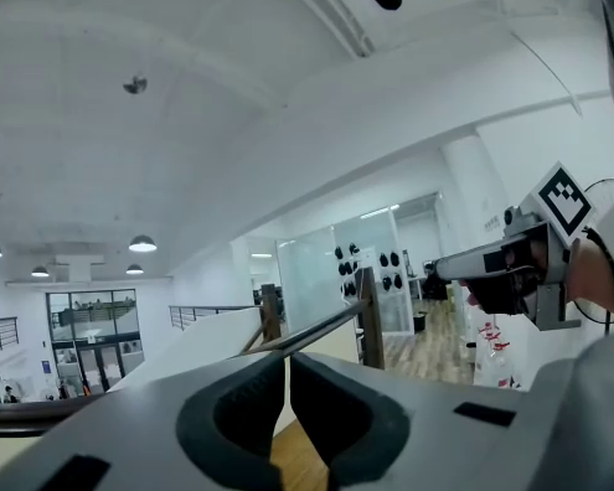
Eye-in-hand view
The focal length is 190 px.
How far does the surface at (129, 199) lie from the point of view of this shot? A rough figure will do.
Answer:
Close to 2.8 metres.
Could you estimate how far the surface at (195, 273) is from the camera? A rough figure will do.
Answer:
Roughly 4.3 metres.
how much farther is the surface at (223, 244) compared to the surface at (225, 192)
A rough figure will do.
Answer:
Depth difference is 0.6 metres.
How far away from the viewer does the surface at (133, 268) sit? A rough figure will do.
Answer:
The depth is 4.1 metres.
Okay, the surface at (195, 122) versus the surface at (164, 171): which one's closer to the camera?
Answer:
Pretty sure it's the surface at (195, 122).
